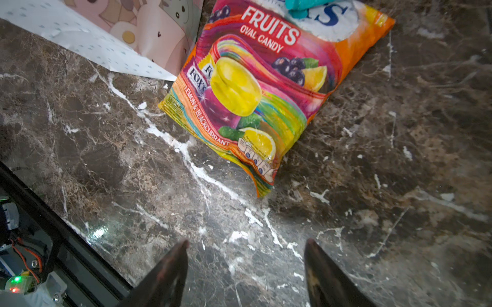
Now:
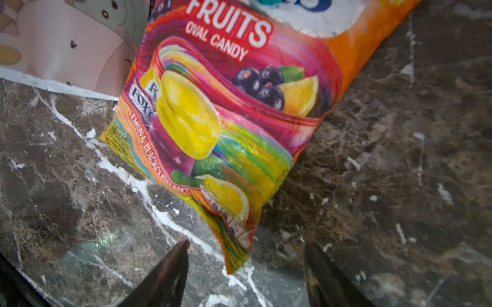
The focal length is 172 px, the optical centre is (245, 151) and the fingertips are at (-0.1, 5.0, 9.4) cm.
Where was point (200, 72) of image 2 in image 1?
[249, 58]
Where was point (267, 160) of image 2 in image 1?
[290, 118]
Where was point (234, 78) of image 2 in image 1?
[273, 63]
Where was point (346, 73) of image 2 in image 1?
[345, 66]
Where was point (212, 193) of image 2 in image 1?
[249, 142]
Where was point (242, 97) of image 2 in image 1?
[277, 76]
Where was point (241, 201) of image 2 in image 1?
[271, 145]
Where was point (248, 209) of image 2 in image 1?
[275, 151]
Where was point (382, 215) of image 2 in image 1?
[365, 168]
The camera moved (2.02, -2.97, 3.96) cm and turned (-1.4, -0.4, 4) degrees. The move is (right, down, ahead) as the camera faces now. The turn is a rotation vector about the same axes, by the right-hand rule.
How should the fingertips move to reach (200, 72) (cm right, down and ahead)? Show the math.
Match in image 1: (249, 58)
Lens distortion: small
Without the rotation = (249, 58) rotated by (1.4, 0.4, -4) degrees = (244, 52)
Disparity in x = 244 - 200 = 44 px
Pixels from centre = 244 - 245 = -1 px
Depth = (focal length × move right - pixels from centre × move ahead) / disparity = (172 × 2.02 - (-1) × 3.96) / 44 = (347.44 - (-3.96)) / 44 = 351.4 / 44 = 8.0 cm
Right of the camera ≈ -2.1 cm
Down from the camera ≈ -3.5 cm
From the fingertips = (right, down, depth) - fingertips = (-2.1, -3.5, 8.0) - (-0.1, 5.0, 9.4) = (-2.0, -8.5, -1.4) cm
Would closing now pinch that exact spot? no
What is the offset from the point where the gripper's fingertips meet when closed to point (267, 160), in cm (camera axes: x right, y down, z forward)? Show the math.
Match in image 1: (290, 118)
Lens distortion: small, but non-square pixels can throw off triangulation
Depth ≈ 7.7 cm
Right of the camera = (x - centre x) × depth / focal length = (267 - 245) × 7.7 / 172 = 1.0 cm
Down from the camera = (y - centre y) × depth / focal length = (160 - 151) × 7.7 / 172 = 0.4 cm
From the fingertips = (right, down, depth) - fingertips = (1.0, 0.4, 7.7) - (-0.1, 5.0, 9.4) = (1.1, -4.6, -1.7) cm
Would closing now pinch that exact spot? no
